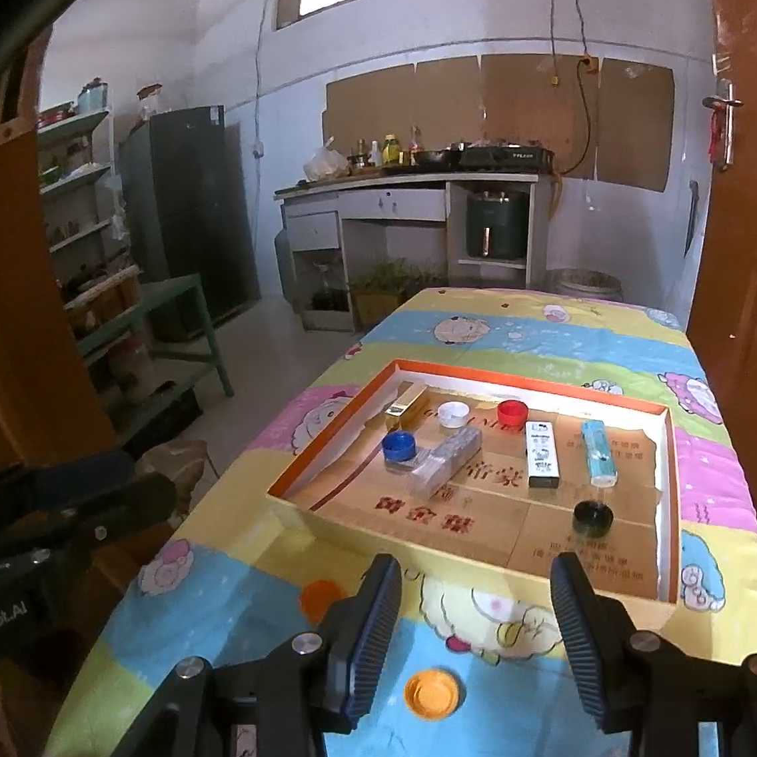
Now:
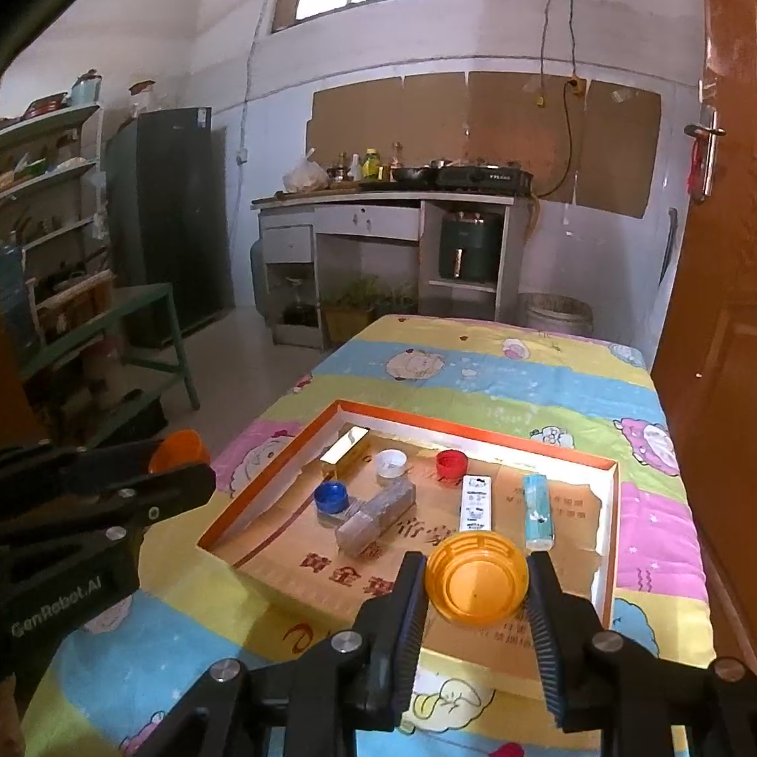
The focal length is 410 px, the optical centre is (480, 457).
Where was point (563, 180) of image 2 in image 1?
[584, 156]
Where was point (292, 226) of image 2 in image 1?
[317, 214]
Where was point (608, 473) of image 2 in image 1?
[660, 417]
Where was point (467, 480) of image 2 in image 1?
[530, 425]
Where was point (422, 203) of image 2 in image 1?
[447, 184]
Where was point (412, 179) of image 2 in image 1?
[435, 161]
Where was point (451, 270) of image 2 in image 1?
[479, 249]
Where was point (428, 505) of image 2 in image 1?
[493, 451]
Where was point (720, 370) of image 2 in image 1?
[753, 329]
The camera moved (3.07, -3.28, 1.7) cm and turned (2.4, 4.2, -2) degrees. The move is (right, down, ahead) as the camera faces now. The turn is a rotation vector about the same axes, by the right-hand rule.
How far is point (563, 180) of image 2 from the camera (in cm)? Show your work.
In image 1: (584, 156)
Lens distortion: too large to triangulate
Depth by eye ≈ 152.4 cm
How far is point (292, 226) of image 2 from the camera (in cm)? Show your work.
In image 1: (317, 214)
Lens distortion: too large to triangulate
Depth by eye ≈ 145.1 cm
